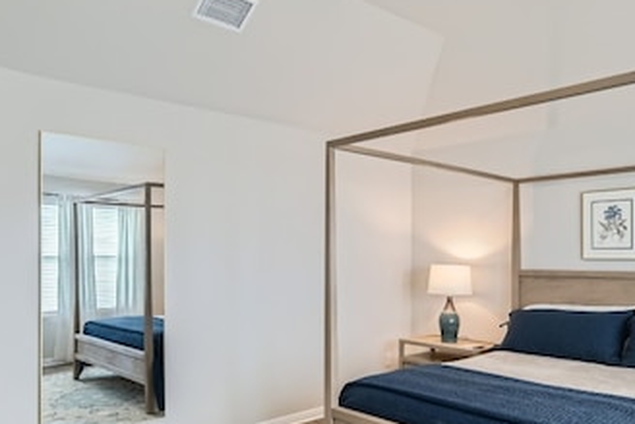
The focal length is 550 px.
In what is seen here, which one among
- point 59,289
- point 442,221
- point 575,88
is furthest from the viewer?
point 442,221

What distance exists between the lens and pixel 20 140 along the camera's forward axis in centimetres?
304

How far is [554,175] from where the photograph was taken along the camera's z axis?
13.6 ft

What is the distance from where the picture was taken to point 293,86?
12.9ft

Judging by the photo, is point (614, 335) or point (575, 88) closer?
point (575, 88)

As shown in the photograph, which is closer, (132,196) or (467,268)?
(132,196)

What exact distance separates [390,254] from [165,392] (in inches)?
92.0

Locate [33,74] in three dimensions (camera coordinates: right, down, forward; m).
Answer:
(-1.51, -0.72, 3.10)

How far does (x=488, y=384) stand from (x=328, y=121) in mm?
2477

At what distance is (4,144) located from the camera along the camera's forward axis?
2.99 m

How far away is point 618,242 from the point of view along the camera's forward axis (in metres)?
3.77

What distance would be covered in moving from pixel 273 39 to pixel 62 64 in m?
1.21

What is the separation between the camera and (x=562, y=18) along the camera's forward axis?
3.54 m

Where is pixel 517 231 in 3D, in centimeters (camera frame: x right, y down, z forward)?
(157, 16, 428)

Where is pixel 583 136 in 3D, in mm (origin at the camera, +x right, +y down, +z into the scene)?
(1917, -527, 3992)

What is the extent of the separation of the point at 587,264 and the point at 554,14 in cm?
171

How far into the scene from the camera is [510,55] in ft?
12.8

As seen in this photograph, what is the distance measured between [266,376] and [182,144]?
5.73 ft

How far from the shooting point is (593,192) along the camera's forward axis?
3.91m

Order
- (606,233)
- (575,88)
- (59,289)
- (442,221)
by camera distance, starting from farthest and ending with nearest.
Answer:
(442,221) > (606,233) > (59,289) > (575,88)

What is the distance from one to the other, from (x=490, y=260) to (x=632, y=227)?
110 centimetres

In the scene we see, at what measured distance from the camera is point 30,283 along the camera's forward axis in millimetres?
3015
